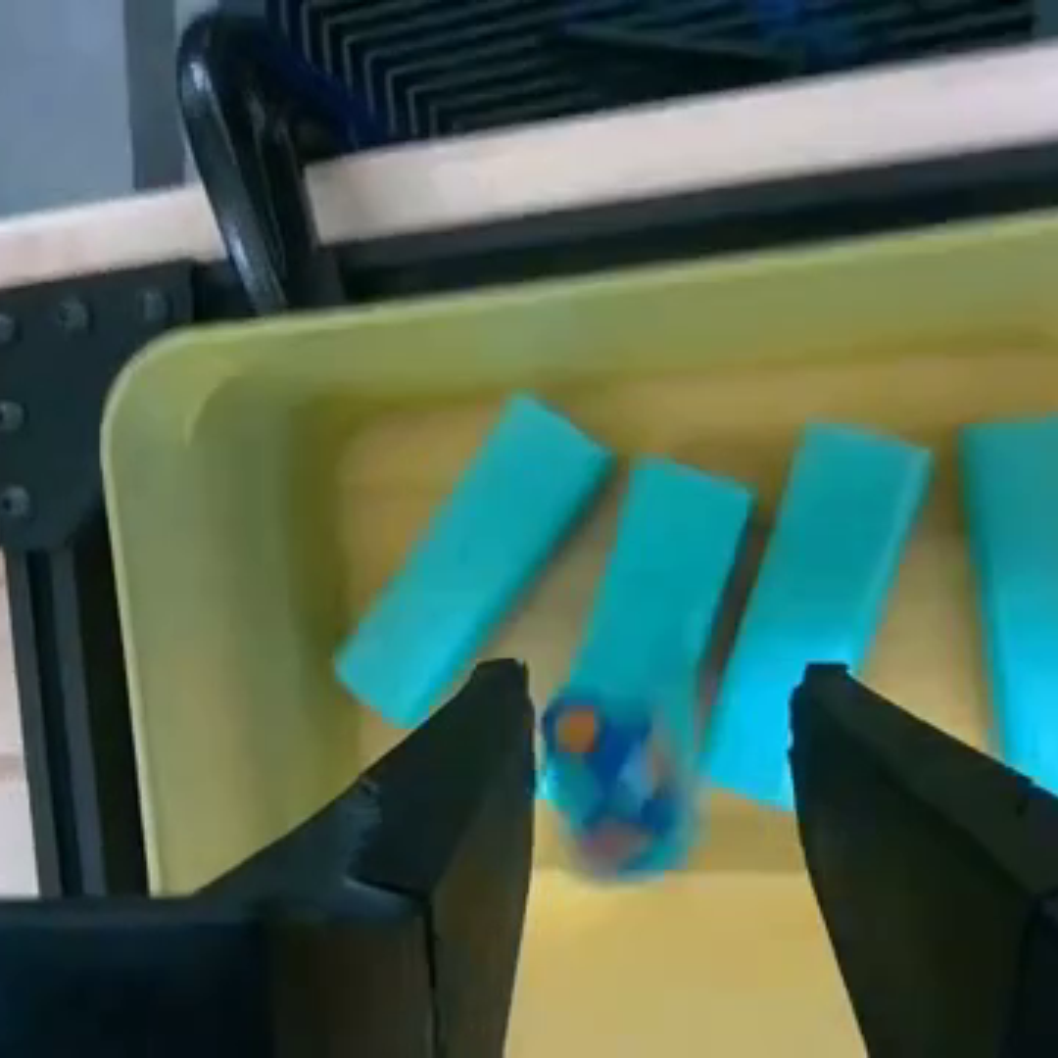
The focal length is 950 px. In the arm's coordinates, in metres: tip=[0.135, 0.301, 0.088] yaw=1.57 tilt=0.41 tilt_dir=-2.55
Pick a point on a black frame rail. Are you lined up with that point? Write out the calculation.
Black frame rail: pixel (42, 589)
Going straight down, the gripper lands at: (730, 628)
Gap right in the image ~ -0.159 m
Gap up in the image ~ 0.007 m
Image right, in the arm's axes = (cos(yaw), sin(yaw)) = (cos(1.57), sin(1.57)) = (0.001, 1.000)
Image up, in the arm's axes = (-sin(yaw), cos(yaw)) = (-1.000, 0.001)
Move = gap right * image right + gap up * image up = -0.159 * (0.001, 1.000) + 0.007 * (-1.000, 0.001) = (-0.007, -0.159) m
Goal = tip + move = (0.135, 0.301) + (-0.007, -0.159) = (0.128, 0.142) m
Length of the move = sqrt((-0.007)**2 + (-0.159)**2) = 0.159 m
Lined up (within 0.02 m)? 0.159 >= 0.02, so no
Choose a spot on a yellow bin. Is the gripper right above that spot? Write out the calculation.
Yellow bin: pixel (218, 559)
Going straight down, the gripper lands at: (730, 628)
Gap right in the image ~ -0.096 m
Gap up in the image ~ 0.014 m
Image right, in the arm's axes = (cos(yaw), sin(yaw)) = (cos(1.57), sin(1.57)) = (0.001, 1.000)
Image up, in the arm's axes = (-sin(yaw), cos(yaw)) = (-1.000, 0.001)
Move = gap right * image right + gap up * image up = -0.096 * (0.001, 1.000) + 0.014 * (-1.000, 0.001) = (-0.014, -0.096) m
Goal = tip + move = (0.135, 0.301) + (-0.014, -0.096) = (0.121, 0.205) m
Length of the move = sqrt((-0.014)**2 + (-0.096)**2) = 0.097 m
Lined up (within 0.02 m)? 0.097 >= 0.02, so no
